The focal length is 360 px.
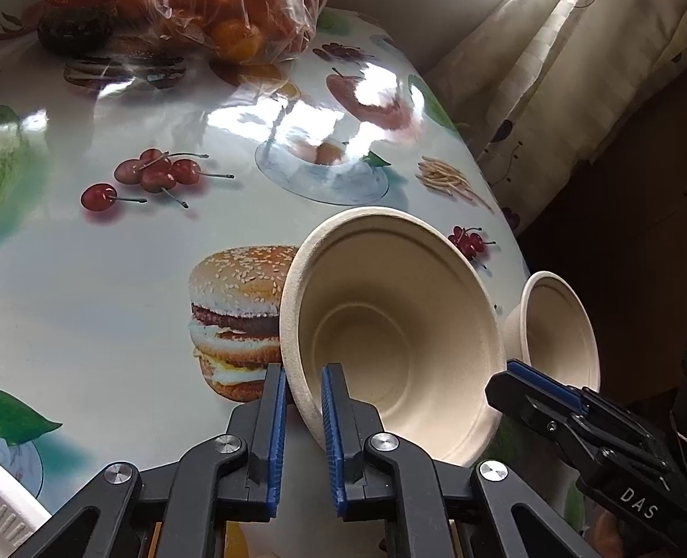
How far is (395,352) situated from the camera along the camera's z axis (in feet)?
0.649

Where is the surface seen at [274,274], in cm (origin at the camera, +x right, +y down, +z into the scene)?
(-3.6, -0.2, 18.4)

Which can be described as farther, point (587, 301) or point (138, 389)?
point (587, 301)

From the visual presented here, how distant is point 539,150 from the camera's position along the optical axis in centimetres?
44.8

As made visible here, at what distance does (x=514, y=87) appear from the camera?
17.97 inches

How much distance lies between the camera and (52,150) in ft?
0.442

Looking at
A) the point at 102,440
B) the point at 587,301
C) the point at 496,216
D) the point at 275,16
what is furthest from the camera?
the point at 587,301

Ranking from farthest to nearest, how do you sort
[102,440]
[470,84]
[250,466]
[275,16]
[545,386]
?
[470,84], [275,16], [545,386], [102,440], [250,466]

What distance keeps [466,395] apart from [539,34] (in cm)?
57.9

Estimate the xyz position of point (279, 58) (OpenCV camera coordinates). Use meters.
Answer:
(-0.050, -0.191, 0.259)

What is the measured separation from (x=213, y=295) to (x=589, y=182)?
964 mm

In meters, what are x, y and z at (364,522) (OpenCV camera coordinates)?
(0.015, 0.126, 0.154)

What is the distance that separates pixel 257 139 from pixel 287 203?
0.054m

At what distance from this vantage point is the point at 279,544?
12.7 centimetres

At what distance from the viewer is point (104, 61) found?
6.84 inches

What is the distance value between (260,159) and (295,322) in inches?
5.20

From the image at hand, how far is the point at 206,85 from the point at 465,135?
0.559 m

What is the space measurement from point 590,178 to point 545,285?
2.426ft

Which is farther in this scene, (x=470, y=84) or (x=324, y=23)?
(x=470, y=84)

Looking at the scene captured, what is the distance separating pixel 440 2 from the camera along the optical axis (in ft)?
1.531

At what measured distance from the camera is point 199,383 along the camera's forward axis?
14.0cm

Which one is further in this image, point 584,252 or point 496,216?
point 584,252

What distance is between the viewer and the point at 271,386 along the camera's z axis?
0.103 m
